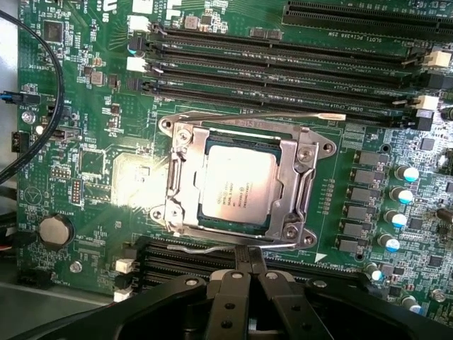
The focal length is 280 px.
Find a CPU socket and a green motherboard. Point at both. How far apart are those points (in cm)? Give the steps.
CPU socket: at (241, 173), depth ≈ 15.8 cm
Green motherboard: at (98, 175), depth ≈ 17.5 cm
Difference across the image ≈ 8.9 cm
Depth difference = 17.5 - 15.8 = 1.7 cm
Straight-line distance = √(difference across the image² + depth difference²) = √(8.9² + 1.7²) = 9.1 cm
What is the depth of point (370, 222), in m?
0.163
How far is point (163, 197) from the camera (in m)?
0.173
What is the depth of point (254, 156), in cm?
15.6
